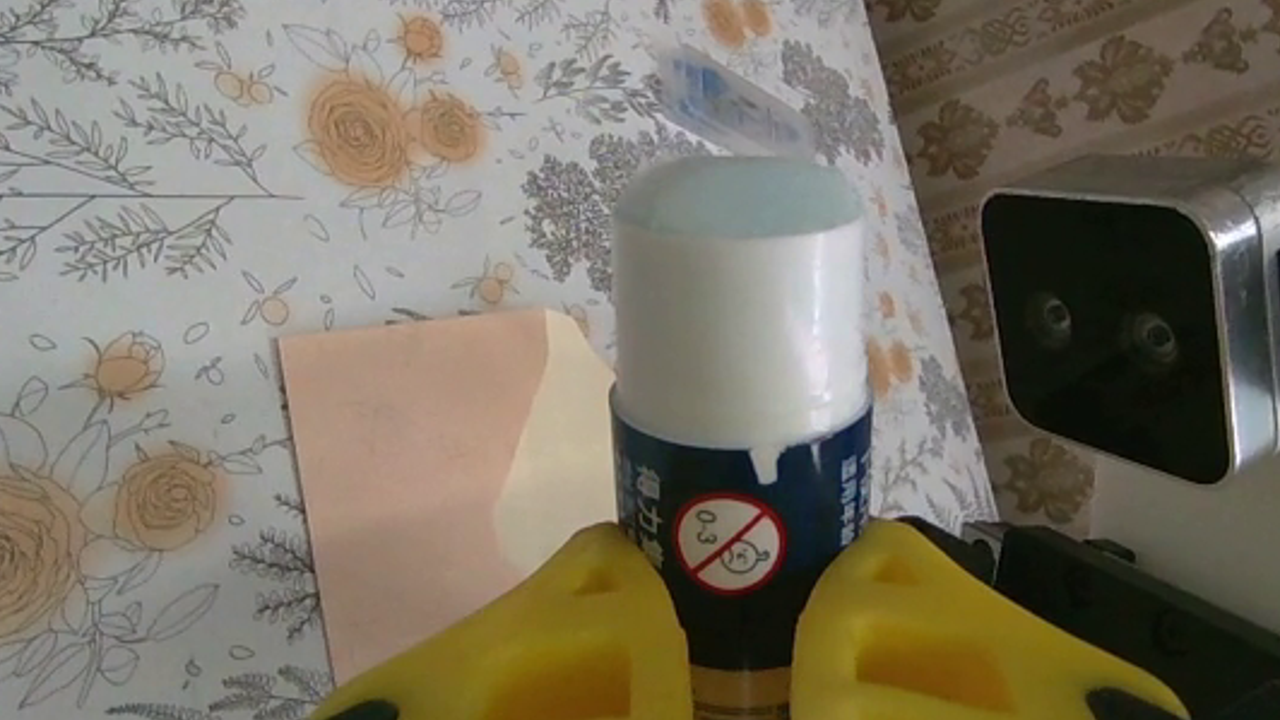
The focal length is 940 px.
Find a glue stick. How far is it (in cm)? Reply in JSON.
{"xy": [739, 254], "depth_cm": 7.8}
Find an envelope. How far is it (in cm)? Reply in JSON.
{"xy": [451, 437], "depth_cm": 33.6}
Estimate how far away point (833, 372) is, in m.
0.083
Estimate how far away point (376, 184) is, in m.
0.346
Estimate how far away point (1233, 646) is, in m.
0.126
